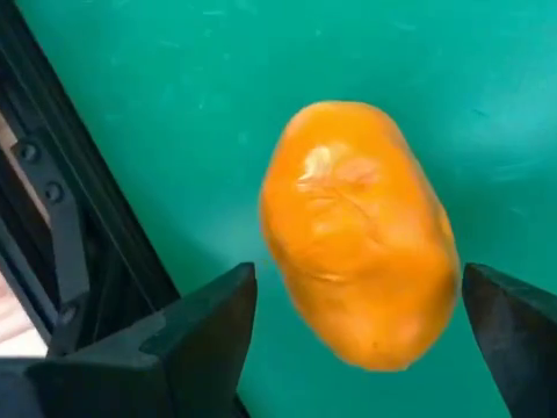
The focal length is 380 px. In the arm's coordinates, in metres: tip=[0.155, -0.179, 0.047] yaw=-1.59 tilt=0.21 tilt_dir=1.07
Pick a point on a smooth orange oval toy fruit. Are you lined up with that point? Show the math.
Smooth orange oval toy fruit: at (356, 232)
Going straight down, the gripper lands at: (362, 274)
Gap right in the image ~ -0.001 m
Gap up in the image ~ 0.013 m
Image right, in the arm's axes = (cos(yaw), sin(yaw)) = (cos(-1.59), sin(-1.59)) = (-0.019, -1.000)
Image up, in the arm's axes = (-sin(yaw), cos(yaw)) = (1.000, -0.019)
Move = gap right * image right + gap up * image up = -0.001 * (-0.019, -1.000) + 0.013 * (1.000, -0.019) = (0.013, 0.001) m
New position = tip + move = (0.155, -0.179) + (0.013, 0.001) = (0.168, -0.178) m
Length of the move = sqrt(0.013**2 + 0.001**2) = 0.013 m
Lined up (within 0.02 m)? 0.013 < 0.02, so yes
